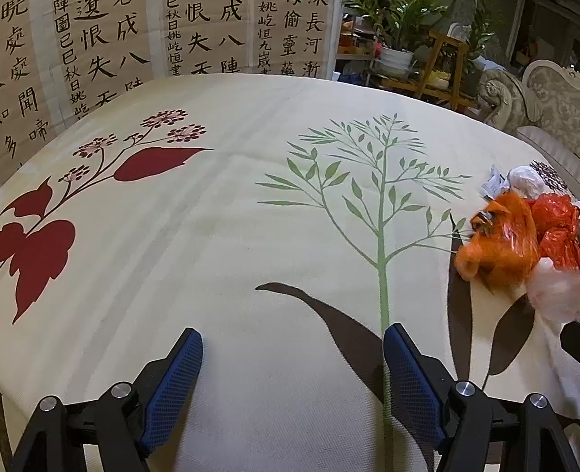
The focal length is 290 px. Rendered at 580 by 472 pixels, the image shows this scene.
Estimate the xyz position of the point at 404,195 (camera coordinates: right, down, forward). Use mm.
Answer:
(88, -32, 206)

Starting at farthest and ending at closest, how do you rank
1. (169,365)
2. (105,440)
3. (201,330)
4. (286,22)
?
(286,22), (201,330), (169,365), (105,440)

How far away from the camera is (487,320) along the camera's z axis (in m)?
0.132

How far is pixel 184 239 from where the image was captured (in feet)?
0.528

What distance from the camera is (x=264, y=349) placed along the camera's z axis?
0.118 m

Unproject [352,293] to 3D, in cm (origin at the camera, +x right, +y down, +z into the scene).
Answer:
(3.2, 3.0, 14.2)

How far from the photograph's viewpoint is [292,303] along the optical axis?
0.136 m

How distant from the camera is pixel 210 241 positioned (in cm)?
16.1

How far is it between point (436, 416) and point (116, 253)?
177 millimetres

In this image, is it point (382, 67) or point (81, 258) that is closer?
point (81, 258)

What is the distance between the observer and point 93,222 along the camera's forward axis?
16.8cm

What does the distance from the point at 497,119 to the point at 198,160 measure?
173.0 centimetres

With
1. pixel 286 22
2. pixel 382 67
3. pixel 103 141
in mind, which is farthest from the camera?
pixel 382 67

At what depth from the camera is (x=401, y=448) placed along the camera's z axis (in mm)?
87

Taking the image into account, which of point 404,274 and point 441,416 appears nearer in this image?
point 441,416

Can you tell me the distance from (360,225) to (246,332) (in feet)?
0.325

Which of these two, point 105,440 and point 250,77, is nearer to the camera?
point 105,440

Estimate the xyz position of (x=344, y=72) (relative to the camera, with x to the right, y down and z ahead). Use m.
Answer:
(0.273, -0.841, 1.264)

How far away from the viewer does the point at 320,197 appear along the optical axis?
0.641 feet

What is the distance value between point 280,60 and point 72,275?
0.967 m

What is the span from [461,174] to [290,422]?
268 mm

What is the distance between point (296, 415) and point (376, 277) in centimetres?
8.5

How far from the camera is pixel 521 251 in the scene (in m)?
0.128
